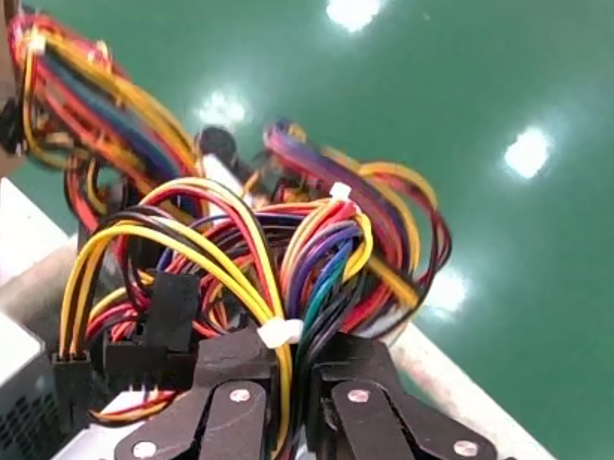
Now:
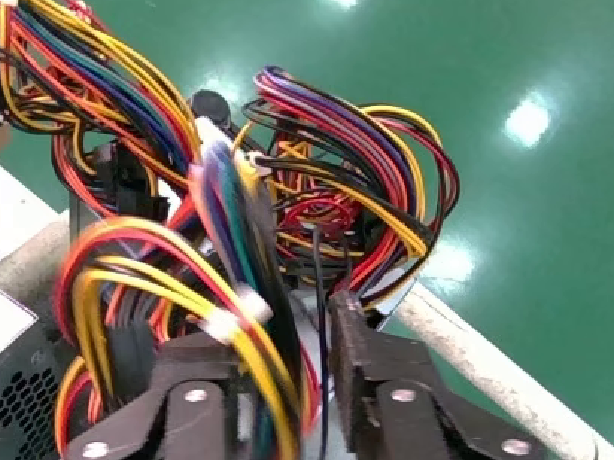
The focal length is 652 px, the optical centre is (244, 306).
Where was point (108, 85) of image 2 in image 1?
[123, 130]
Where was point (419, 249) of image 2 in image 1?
[410, 301]
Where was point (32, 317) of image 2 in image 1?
[39, 344]
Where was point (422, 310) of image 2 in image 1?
[412, 349]
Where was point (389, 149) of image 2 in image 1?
[386, 210]
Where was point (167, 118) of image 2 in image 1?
[178, 161]
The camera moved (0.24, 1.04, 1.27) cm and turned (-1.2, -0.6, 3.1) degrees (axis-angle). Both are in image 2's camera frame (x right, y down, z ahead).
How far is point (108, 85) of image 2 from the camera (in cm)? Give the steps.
Same point in image 1: (123, 130)
Lens distortion: small
Corrected for the turn = (123, 130) rotated by (1.2, 0.6, -3.1) degrees = (120, 122)
Disparity in y = 122 - 85 = 37 px
Pixels from centre = 122 - 306 = -184 px
Depth = (focal length · move down - pixels from centre · move ahead) / disparity = (652 · 1.04 - (-184) · 1.27) / 37 = (678.08 - (-233.68)) / 37 = 911.76 / 37 = 24.6 cm
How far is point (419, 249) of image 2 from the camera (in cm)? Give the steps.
Same point in image 1: (410, 301)
Lens distortion: small
Corrected for the turn = (410, 301) rotated by (1.2, 0.6, -3.1) degrees = (416, 278)
Disparity in y = 278 - 249 = 29 px
Pixels from centre = 278 - 306 = -28 px
Depth = (focal length · move down - pixels from centre · move ahead) / disparity = (652 · 1.04 - (-28) · 1.27) / 29 = (678.08 - (-35.56)) / 29 = 713.64 / 29 = 24.6 cm
